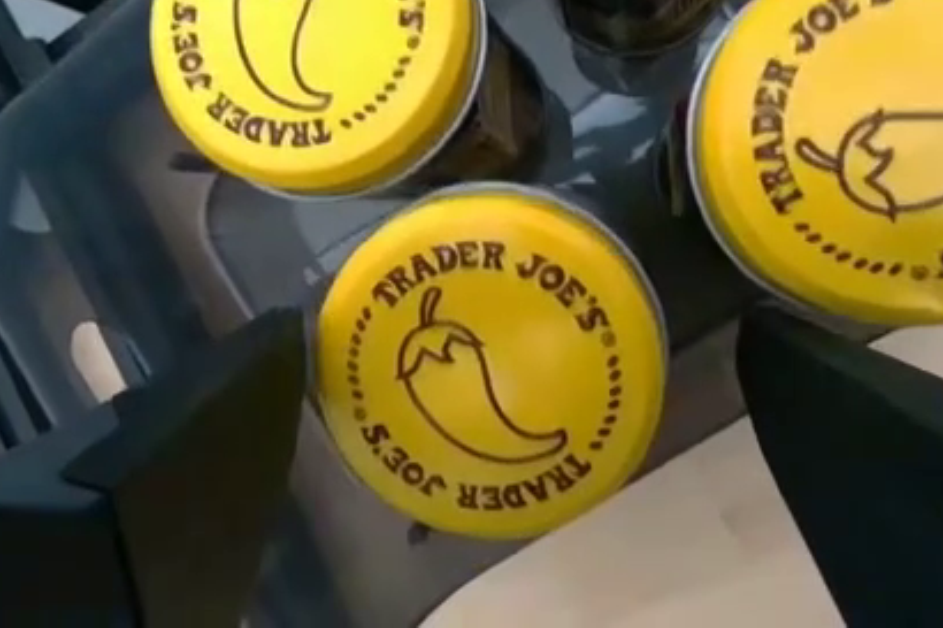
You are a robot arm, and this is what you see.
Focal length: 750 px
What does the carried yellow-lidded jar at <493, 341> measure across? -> About 5 cm, judging by the image.
